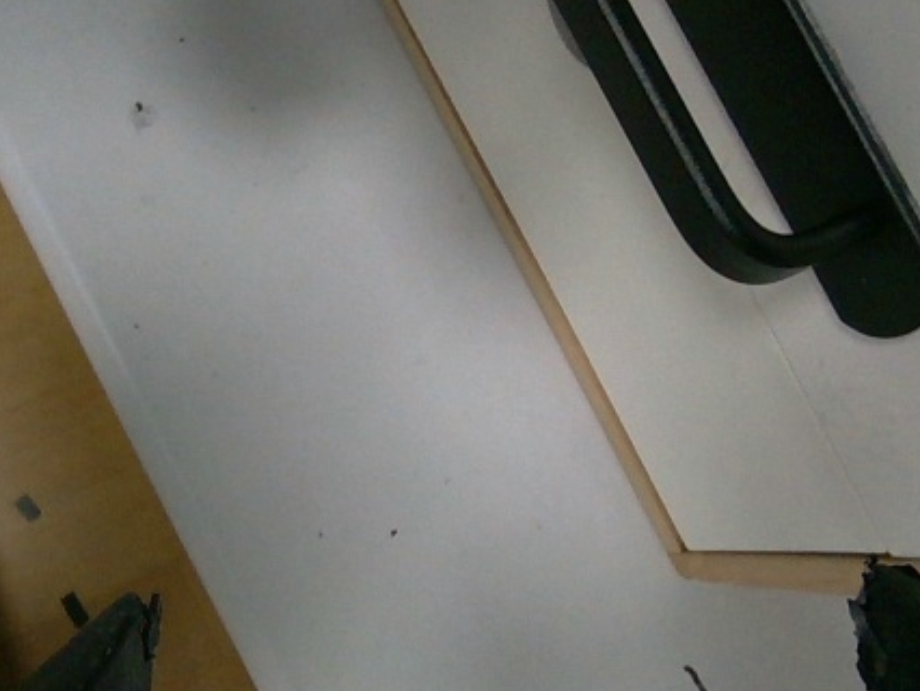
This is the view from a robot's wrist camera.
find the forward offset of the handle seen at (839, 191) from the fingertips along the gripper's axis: 97 millimetres
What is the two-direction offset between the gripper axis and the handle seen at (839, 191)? 81 millimetres to the right and 21 millimetres up
